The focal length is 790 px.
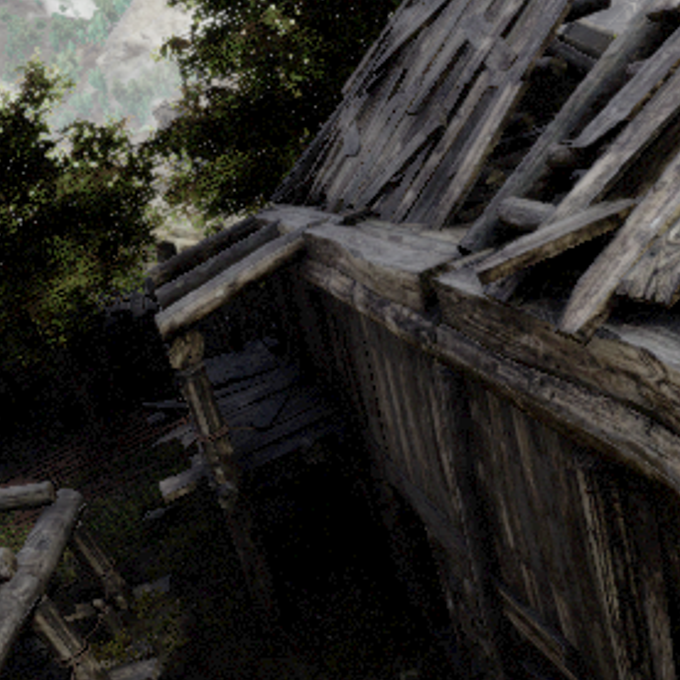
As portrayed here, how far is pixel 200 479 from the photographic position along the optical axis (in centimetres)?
1218

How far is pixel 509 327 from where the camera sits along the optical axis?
5380mm

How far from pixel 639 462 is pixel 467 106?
6956 mm

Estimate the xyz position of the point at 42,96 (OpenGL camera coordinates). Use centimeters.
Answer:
(-809, 666, -2132)

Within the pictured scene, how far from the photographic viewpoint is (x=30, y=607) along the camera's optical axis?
36.2 ft

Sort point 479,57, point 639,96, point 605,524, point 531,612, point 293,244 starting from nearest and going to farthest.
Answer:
1. point 605,524
2. point 639,96
3. point 531,612
4. point 479,57
5. point 293,244

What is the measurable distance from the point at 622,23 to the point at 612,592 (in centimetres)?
8109

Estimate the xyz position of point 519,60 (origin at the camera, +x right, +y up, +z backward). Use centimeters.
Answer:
(217, 339, -939)

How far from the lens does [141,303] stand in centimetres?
2998

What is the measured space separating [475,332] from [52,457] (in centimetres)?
2309

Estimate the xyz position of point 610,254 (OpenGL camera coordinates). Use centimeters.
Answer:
(159, 51, -460)

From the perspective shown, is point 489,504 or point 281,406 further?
point 281,406

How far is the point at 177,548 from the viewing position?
50.8ft

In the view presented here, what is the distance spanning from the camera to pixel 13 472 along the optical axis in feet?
86.5

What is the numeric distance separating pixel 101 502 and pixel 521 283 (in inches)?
685

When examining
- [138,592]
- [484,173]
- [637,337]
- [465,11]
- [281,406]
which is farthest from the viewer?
[138,592]

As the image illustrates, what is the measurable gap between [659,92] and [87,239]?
17.3 m

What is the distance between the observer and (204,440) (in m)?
11.4

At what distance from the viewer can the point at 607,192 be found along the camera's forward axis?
5084 millimetres

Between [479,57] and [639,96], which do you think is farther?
[479,57]

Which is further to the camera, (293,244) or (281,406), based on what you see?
(281,406)

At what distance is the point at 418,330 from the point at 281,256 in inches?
170

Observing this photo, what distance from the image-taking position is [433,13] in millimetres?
13216
